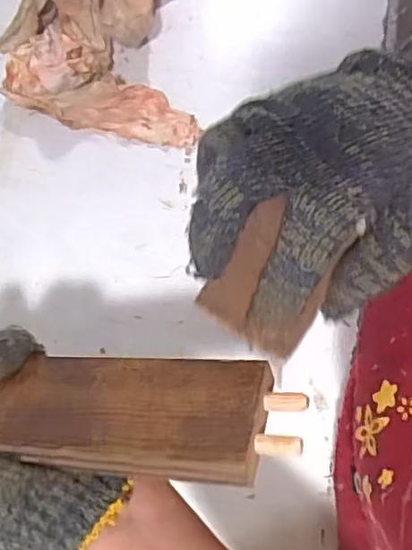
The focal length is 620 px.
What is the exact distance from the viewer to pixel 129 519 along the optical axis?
0.273 meters

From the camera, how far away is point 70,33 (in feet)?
1.746

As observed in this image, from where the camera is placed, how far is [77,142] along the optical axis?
51.4 cm

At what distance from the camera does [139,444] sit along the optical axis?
0.257 meters

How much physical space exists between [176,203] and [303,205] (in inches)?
10.34

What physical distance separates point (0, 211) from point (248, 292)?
0.295 meters

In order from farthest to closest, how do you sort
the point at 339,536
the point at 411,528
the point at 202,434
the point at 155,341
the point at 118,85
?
1. the point at 118,85
2. the point at 155,341
3. the point at 339,536
4. the point at 202,434
5. the point at 411,528

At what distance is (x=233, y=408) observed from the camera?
0.258 m

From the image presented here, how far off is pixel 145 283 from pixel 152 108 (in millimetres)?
151

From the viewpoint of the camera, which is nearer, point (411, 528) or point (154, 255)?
point (411, 528)

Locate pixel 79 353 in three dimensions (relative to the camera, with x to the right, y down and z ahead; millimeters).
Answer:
(-96, 59, 459)

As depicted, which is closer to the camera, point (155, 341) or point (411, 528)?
point (411, 528)

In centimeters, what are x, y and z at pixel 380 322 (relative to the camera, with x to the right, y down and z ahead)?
(8.3, 2.3, 29.5)

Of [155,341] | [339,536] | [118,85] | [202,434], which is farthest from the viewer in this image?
[118,85]

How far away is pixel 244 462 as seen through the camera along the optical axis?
9.38 inches

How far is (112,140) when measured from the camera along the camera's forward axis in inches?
20.21

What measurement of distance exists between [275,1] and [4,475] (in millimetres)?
474

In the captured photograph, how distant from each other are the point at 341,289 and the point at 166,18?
38.4cm

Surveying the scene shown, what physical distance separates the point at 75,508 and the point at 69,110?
1.143 ft

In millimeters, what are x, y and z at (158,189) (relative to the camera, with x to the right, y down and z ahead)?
(-39, -69, 500)

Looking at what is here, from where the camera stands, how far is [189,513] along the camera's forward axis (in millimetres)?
283

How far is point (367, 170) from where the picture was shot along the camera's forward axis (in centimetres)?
23.3

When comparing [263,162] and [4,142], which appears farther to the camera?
[4,142]
